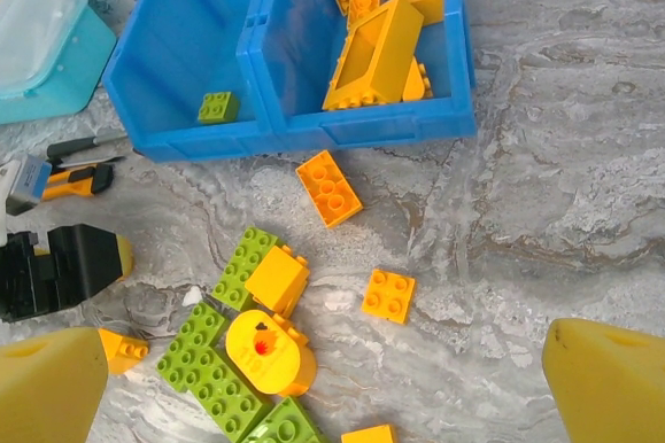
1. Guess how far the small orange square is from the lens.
The camera is separated from the small orange square by 31.1 centimeters.
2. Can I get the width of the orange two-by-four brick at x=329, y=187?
Edge to edge, the orange two-by-four brick at x=329, y=187 spans 3.2 centimeters.
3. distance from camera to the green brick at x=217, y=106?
The distance between the camera and the green brick at x=217, y=106 comes out to 44.9 centimeters.
